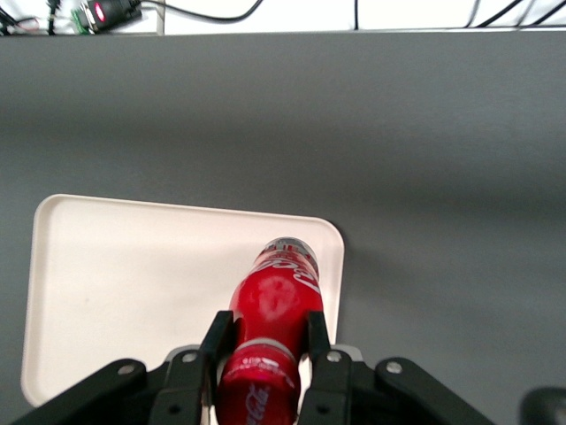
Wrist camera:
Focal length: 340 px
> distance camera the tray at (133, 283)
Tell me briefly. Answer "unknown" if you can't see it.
The tray at (133, 283) has a depth from the camera of 407 mm.
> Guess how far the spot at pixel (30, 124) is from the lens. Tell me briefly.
The camera sees the spot at pixel (30, 124) at a depth of 418 mm.
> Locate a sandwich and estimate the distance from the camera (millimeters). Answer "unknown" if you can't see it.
unknown
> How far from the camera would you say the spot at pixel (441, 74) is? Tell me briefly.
From the viewpoint of this photo, the spot at pixel (441, 74) is 370 mm away.
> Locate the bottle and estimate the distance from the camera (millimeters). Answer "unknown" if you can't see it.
(277, 305), 145 mm
